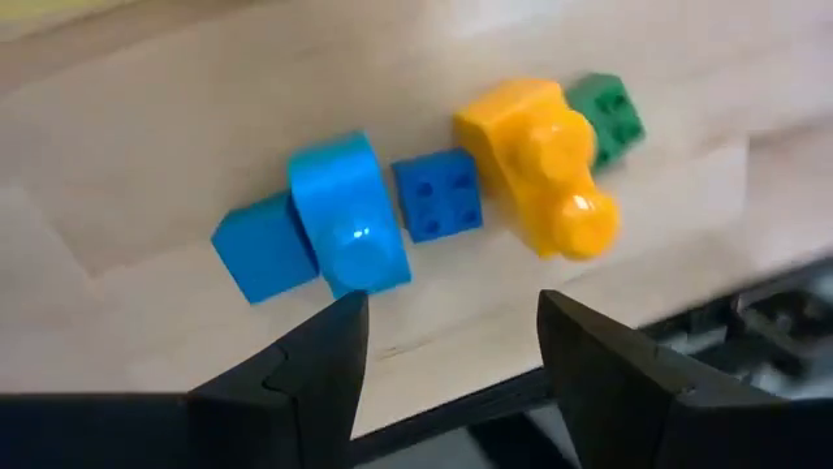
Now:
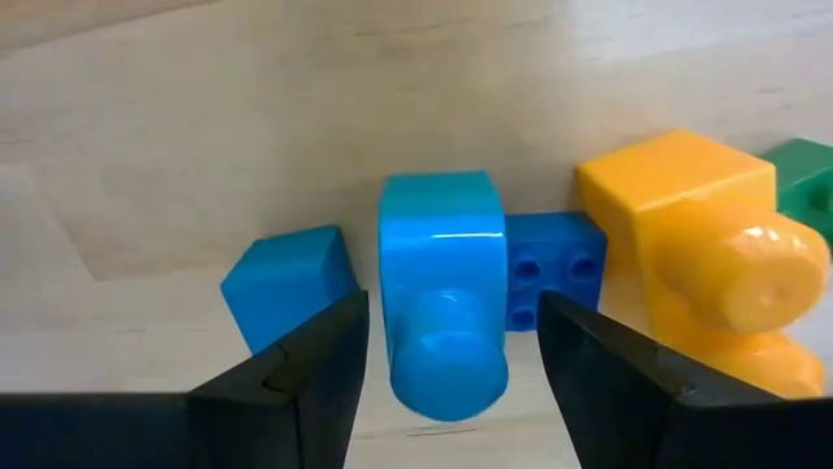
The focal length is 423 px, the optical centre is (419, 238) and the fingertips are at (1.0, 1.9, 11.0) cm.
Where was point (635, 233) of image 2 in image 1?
[491, 141]
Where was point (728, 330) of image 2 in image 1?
[550, 183]
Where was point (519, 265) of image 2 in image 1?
[419, 186]
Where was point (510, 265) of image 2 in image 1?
[402, 186]
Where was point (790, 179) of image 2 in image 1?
[586, 96]
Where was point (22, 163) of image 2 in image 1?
[15, 182]
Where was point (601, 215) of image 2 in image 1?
[473, 141]
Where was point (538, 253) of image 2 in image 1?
[431, 176]
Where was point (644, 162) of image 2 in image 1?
[494, 100]
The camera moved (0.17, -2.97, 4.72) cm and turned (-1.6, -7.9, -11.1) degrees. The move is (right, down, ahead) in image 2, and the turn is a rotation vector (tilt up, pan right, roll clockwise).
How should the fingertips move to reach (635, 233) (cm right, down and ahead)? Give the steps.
Match in image 1: (491, 141)
Lens distortion: small
With the camera's turn undone = (491, 141) rotated by (1.6, 7.9, 11.1) degrees = (573, 147)
Disparity in y = 147 - 233 = -86 px
Pixels from centre = 147 - 238 = -91 px
Depth = (focal length × move down - pixels from centre × move ahead) / disparity = (423 × (-2.97) - (-91) × 4.72) / (-86) = (-1256.31 - (-429.52)) / (-86) = -826.79 / (-86) = 9.6 cm
Right of the camera = (x - centre x) × depth / focal length = (635 - 419) × 9.6 / 423 = 4.9 cm
Down from the camera = (y - centre y) × depth / focal length = (233 - 238) × 9.6 / 423 = -0.1 cm
Offset = (right, down, depth) - fingertips = (4.9, -0.1, 9.6) - (1.0, 1.9, 11.0) = (3.9, -2.0, -1.4) cm
Between the fingers? no
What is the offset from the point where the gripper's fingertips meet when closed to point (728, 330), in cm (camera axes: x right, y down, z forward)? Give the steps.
Match in image 1: (550, 183)
Lens distortion: small
With the camera's turn undone = (550, 183) rotated by (1.6, 7.9, 11.1) degrees = (627, 201)
Disparity in y = 201 - 330 = -129 px
Pixels from centre = 201 - 238 = -37 px
Depth = (focal length × move down - pixels from centre × move ahead) / disparity = (423 × (-2.97) - (-37) × 4.72) / (-129) = (-1256.31 - (-174.64)) / (-129) = -1081.67 / (-129) = 8.4 cm
Right of the camera = (x - centre x) × depth / focal length = (728 - 419) × 8.4 / 423 = 6.1 cm
Down from the camera = (y - centre y) × depth / focal length = (330 - 238) × 8.4 / 423 = 1.8 cm
Offset = (right, down, depth) - fingertips = (6.1, 1.8, 8.4) - (1.0, 1.9, 11.0) = (5.1, -0.1, -2.6) cm
Between the fingers? no
